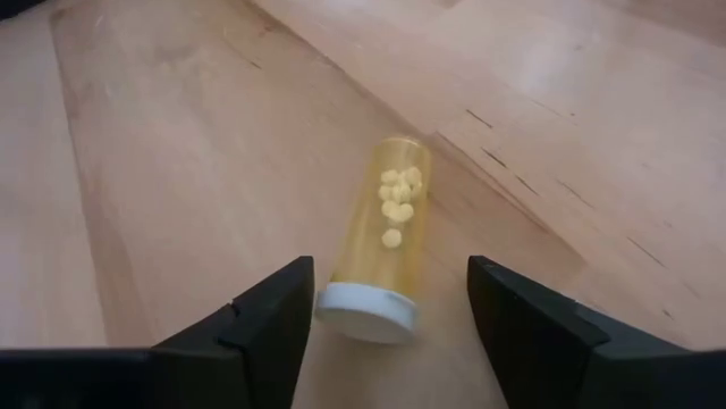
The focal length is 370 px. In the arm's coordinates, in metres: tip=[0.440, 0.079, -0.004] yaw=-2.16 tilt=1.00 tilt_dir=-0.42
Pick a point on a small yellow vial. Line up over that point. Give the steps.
Small yellow vial: at (366, 300)
Spot straight below the gripper: (394, 270)
Offset right in the image ≈ -0.004 m
Offset up in the image ≈ -0.017 m
Image right, in the arm's axes = (cos(yaw), sin(yaw)) = (cos(-2.16), sin(-2.16)) = (-0.556, -0.831)
Image up, in the arm's axes = (-sin(yaw), cos(yaw)) = (0.831, -0.556)
Move = offset right · image right + offset up · image up = -0.004 · (-0.556, -0.831) + (-0.017) · (0.831, -0.556) = (-0.012, 0.013) m
Goal = tip + move = (0.440, 0.079) + (-0.012, 0.013) = (0.428, 0.092) m
Length of the move = √((-0.012)² + 0.013²) = 0.018 m
Already lined up (within 0.02 m)? 0.018 < 0.02, so yes
